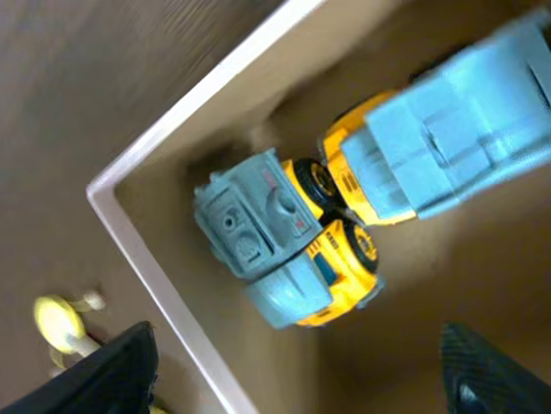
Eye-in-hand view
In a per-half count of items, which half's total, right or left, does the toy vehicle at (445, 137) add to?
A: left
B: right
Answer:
B
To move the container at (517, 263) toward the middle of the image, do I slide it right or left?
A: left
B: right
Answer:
A
